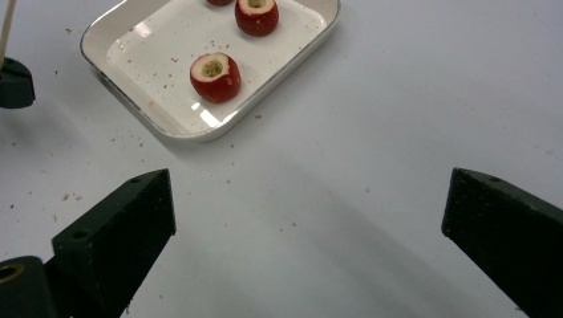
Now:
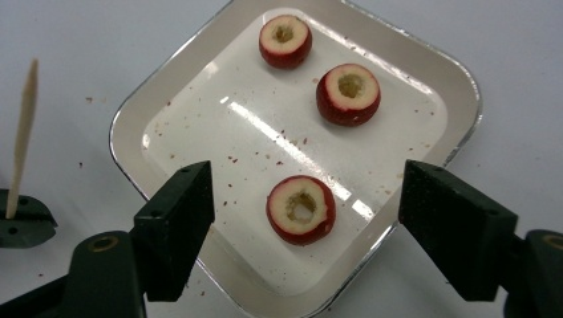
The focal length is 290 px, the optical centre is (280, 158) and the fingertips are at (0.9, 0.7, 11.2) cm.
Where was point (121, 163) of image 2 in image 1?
[89, 57]
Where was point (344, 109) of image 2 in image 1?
[249, 14]
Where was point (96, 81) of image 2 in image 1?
[74, 19]
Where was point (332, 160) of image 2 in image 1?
[245, 57]
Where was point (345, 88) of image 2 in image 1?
[252, 1]
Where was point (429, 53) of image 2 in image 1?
out of view
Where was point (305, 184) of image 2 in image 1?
[217, 55]
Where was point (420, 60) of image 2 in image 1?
out of view
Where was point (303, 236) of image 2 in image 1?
[212, 84]
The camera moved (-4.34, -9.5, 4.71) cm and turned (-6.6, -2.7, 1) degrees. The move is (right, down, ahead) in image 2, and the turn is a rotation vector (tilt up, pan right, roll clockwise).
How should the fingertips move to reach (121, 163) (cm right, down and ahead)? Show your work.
In image 1: (89, 57)
Lens distortion: small
Corrected for the turn = (89, 57) rotated by (6.6, 2.7, -1) degrees = (98, 25)
Disparity in y = 25 − 163 = -138 px
Pixels from centre = 25 − 158 = -133 px
Depth = (focal length × move down − pixels from centre × move ahead) ÷ disparity = (290 × (-9.5) − (-133) × 4.71) ÷ (-138) = (-2755 − (-626.43)) ÷ (-138) = -2128.57 ÷ (-138) = 15.4 cm
Right of the camera = (x − centre x) × depth ÷ focal length = (121 − 280) × 15.4 ÷ 290 = -8.4 cm
Down from the camera = (y − centre y) × depth ÷ focal length = (163 − 158) × 15.4 ÷ 290 = 0.3 cm
Offset = (right, down, depth) − fingertips = (-8.4, 0.3, 15.4) − (0.9, 0.7, 11.2) = (-9.3, -0.4, 4.2) cm
If I closed now, would that point be between the fingertips? no
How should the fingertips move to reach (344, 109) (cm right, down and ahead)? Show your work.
In image 1: (249, 14)
Lens distortion: small
Corrected for the turn = (249, 14) rotated by (6.6, 2.7, -1) degrees = (258, -29)
Disparity in y = -29 − 109 = -138 px
Pixels from centre = -29 − 158 = -187 px
Depth = (focal length × move down − pixels from centre × move ahead) ÷ disparity = (290 × (-9.5) − (-187) × 4.71) ÷ (-138) = (-2755 − (-880.77)) ÷ (-138) = -1874.23 ÷ (-138) = 13.6 cm
Right of the camera = (x − centre x) × depth ÷ focal length = (344 − 280) × 13.6 ÷ 290 = 3.0 cm
Down from the camera = (y − centre y) × depth ÷ focal length = (109 − 158) × 13.6 ÷ 290 = -2.3 cm
Offset = (right, down, depth) − fingertips = (3.0, -2.3, 13.6) − (0.9, 0.7, 11.2) = (2.1, -3.0, 2.4) cm
If I closed now, would that point be between the fingertips? no
